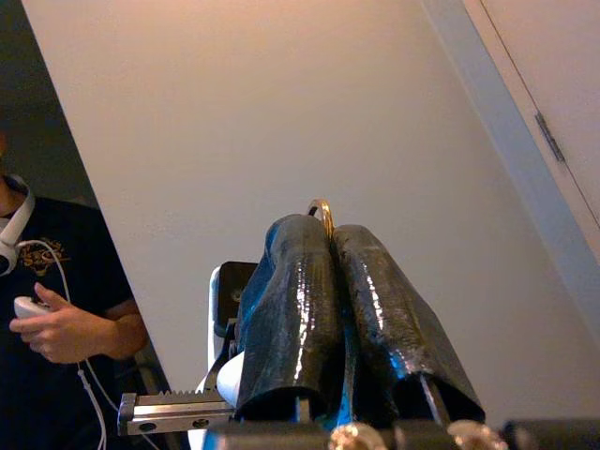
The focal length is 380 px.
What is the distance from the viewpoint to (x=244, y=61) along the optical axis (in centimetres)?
81.1

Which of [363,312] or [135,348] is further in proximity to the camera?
[135,348]

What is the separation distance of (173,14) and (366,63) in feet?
1.424

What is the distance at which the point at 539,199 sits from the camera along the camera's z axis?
87.1 cm

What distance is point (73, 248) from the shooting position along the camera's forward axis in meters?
0.832

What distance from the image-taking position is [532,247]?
865 millimetres

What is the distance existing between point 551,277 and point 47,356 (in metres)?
1.042

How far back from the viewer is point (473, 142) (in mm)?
892

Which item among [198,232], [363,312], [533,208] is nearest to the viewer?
[363,312]

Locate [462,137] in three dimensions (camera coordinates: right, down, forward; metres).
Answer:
(0.384, -0.194, 0.887)

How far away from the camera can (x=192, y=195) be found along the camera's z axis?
725 millimetres

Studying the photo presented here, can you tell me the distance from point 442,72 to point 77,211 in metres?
0.934

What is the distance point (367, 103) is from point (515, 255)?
1.562ft

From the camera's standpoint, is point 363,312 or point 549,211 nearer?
point 363,312

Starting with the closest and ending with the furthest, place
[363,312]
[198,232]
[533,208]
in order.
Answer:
[363,312]
[198,232]
[533,208]

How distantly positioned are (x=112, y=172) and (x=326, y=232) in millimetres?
732

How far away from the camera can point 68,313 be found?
67.3 cm

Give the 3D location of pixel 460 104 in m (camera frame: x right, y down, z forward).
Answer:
(0.389, -0.278, 0.908)

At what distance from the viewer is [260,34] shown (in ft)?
2.737

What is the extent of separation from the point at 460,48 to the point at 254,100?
0.529 meters

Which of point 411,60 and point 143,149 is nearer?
point 143,149

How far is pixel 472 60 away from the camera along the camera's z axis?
902mm

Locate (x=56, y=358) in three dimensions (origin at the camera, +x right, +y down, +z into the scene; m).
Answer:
(-0.430, 0.246, 0.666)
